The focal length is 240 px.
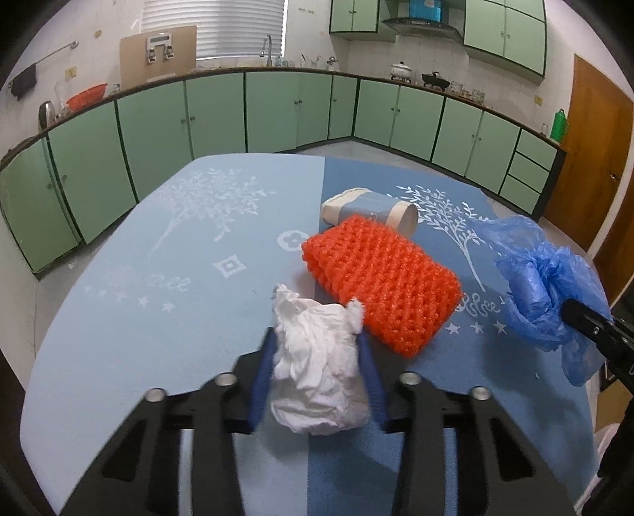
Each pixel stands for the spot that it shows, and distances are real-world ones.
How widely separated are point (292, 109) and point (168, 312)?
2.01 m

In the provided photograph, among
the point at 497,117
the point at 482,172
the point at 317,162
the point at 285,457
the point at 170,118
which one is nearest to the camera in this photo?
the point at 285,457

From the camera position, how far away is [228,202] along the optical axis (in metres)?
0.29

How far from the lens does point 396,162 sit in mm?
1987

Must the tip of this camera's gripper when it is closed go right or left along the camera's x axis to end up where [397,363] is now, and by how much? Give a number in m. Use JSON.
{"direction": "right", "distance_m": 0.031}

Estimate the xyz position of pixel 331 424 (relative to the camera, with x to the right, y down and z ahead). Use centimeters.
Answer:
(0.6, 6.7, 9.1)

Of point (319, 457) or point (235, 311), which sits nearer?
point (319, 457)

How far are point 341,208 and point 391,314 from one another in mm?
121

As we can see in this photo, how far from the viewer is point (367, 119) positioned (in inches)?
86.18

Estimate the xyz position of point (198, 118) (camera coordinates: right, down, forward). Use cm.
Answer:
(-75.1, -95.8, 118.6)

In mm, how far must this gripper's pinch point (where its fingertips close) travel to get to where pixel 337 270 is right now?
48

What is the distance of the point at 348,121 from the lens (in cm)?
222.4

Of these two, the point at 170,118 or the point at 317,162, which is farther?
the point at 170,118

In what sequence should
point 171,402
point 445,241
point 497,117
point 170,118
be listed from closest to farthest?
1. point 171,402
2. point 445,241
3. point 170,118
4. point 497,117

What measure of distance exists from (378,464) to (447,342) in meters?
0.10

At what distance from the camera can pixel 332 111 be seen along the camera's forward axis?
1.99 metres

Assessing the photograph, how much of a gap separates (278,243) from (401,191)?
0.22 metres

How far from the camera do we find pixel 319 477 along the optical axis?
0.316 feet

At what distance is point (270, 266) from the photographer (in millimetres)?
211

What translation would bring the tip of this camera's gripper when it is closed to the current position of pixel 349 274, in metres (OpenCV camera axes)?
(0.021, -0.032, 0.027)

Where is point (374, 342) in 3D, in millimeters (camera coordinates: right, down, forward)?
(25, 31, 101)

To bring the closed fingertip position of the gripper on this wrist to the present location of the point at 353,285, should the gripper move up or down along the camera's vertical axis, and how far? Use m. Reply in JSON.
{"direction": "up", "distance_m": 0.025}

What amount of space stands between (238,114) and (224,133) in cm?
17.2

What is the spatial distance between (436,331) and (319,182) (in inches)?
10.60

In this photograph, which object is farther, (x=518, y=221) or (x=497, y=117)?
(x=497, y=117)

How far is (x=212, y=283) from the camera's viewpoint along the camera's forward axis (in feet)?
0.63

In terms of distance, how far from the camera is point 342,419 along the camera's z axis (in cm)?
9.2
